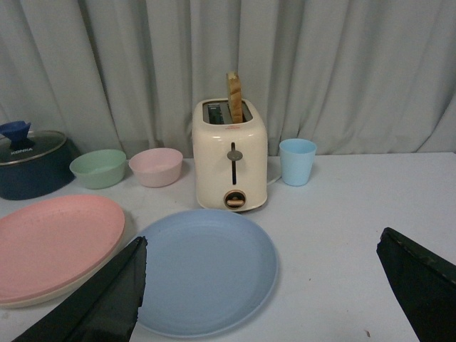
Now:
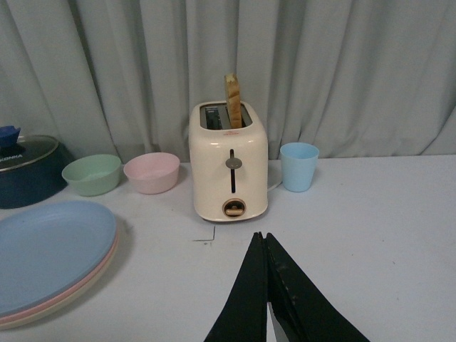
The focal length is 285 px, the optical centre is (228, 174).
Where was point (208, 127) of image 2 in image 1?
[210, 122]
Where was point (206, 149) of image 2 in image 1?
[208, 142]
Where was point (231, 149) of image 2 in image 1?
[233, 143]
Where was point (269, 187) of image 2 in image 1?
[269, 181]
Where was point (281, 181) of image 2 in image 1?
[280, 175]
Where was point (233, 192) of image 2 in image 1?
[234, 184]
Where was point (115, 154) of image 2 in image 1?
[120, 150]
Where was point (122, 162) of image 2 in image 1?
[127, 157]
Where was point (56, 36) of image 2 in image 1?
[66, 35]
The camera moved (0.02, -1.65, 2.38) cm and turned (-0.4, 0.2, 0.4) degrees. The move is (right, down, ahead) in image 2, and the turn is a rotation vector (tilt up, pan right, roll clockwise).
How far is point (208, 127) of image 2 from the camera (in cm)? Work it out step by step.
Match in image 1: (210, 122)
Lens distortion: small
Corrected for the turn = (210, 122) rotated by (0.4, -0.2, -0.4) degrees = (209, 120)
Shift in y = 120 − 127 = -7 px, too small to triangulate
Estimated depth ≈ 50.3 cm
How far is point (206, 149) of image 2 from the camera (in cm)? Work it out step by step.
Match in image 1: (208, 142)
Lens distortion: small
Corrected for the turn = (208, 142) rotated by (0.4, -0.2, -0.4) degrees = (207, 140)
Shift in y = 140 − 149 = -9 px, too small to triangulate
Estimated depth ≈ 44.1 cm
